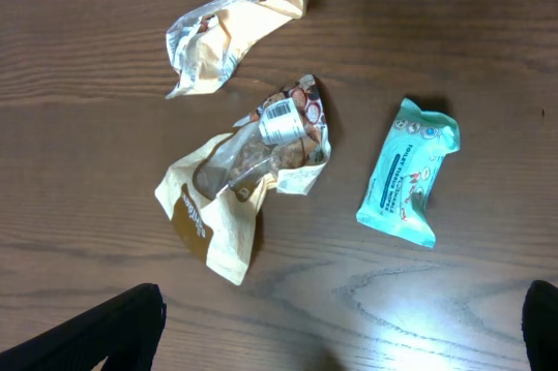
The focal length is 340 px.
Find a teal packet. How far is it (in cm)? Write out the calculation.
Pixel: (424, 133)
Endpoints: (393, 234), (440, 113)
Span in pixels = sqrt((440 - 393)^2 + (234 - 113)^2) = 130 px
True span ≈ 11.3 cm
Distance from the camera = focal length * true span / span in pixels = 340 * 11.3 / 130 = 29.6 cm
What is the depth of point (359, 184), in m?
0.339
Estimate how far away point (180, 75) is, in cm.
32.7
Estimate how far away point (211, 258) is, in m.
0.342
